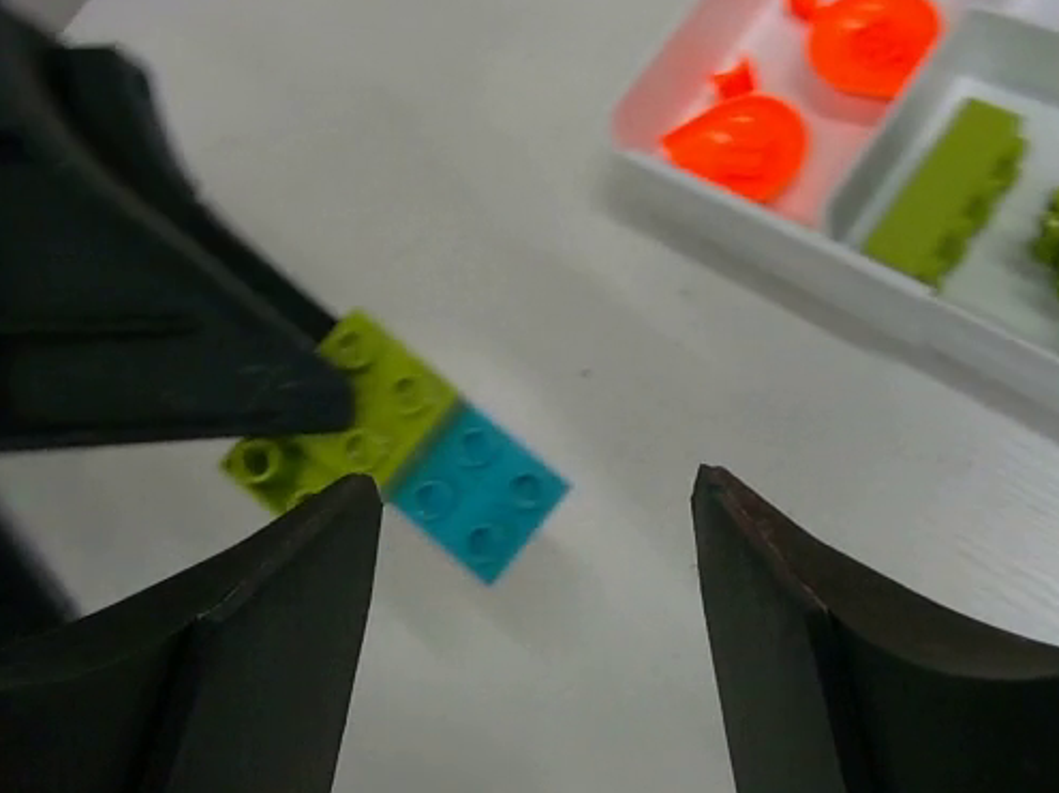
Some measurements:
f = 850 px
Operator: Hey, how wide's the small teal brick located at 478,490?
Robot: Roughly 0.030 meters.
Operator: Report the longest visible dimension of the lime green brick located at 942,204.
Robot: Roughly 0.062 meters.
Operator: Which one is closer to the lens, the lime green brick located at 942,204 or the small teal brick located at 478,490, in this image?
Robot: The small teal brick.
